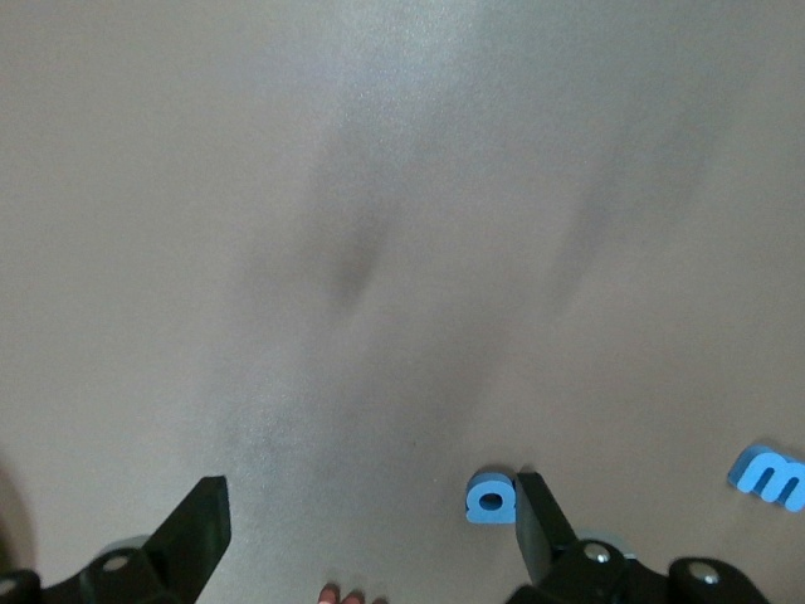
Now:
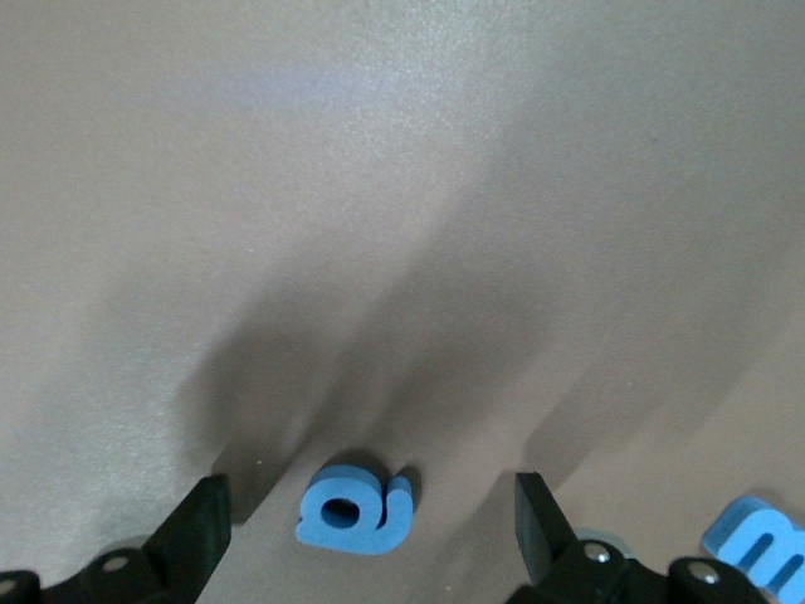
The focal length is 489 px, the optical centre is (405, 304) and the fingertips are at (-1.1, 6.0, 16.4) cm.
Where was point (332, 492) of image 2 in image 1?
[484, 490]
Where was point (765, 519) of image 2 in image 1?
[766, 458]
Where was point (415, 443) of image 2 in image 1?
[527, 452]
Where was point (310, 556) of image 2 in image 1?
[476, 530]
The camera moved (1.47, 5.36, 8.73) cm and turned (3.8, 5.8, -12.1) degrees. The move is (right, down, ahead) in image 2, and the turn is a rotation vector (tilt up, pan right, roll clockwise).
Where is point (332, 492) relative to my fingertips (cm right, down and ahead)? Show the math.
In image 1: (484, 490)
Lens distortion: small
Corrected for the turn = (484, 490) rotated by (-3.8, -5.8, 12.1) degrees = (391, 534)
Shift in x = 391 - 332 = 59 px
Pixels from centre = 391 - 405 = -14 px
Depth = (focal length · move right - pixels from centre · move ahead) / shift = (489 · 1.47 - (-14) · 8.73) / 59 = (718.83 - (-122.22)) / 59 = 841.05 / 59 = 14.3 cm
Right of the camera = (x - centre x) · depth / focal length = (332 - 405) · 14.3 / 489 = -2.1 cm
Down from the camera = (y - centre y) · depth / focal length = (492 - 304) · 14.3 / 489 = 5.5 cm
Offset = (right, down, depth) - fingertips = (-2.1, 5.5, 14.3) - (-1.1, 6.0, 16.4) = (-1.0, -0.5, -2.1) cm
Between the fingers? yes
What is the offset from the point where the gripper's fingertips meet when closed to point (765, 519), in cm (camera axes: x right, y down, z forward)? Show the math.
In image 1: (766, 458)
Lens distortion: small
Corrected for the turn = (766, 458) rotated by (-3.8, -5.8, 12.1) degrees = (662, 549)
Shift in x = 662 - 765 = -103 px
Pixels from centre = 662 - 405 = 257 px
Depth = (focal length · move right - pixels from centre · move ahead) / shift = (489 · 1.47 - 257 · 8.73) / (-103) = (718.83 - 2243.61) / (-103) = -1524.78 / (-103) = 14.8 cm
Right of the camera = (x - centre x) · depth / focal length = (765 - 405) · 14.8 / 489 = 10.9 cm
Down from the camera = (y - centre y) · depth / focal length = (519 - 304) · 14.8 / 489 = 6.5 cm
Offset = (right, down, depth) - fingertips = (10.9, 6.5, 14.8) - (-1.1, 6.0, 16.4) = (12.0, 0.5, -1.6) cm
Between the fingers? no
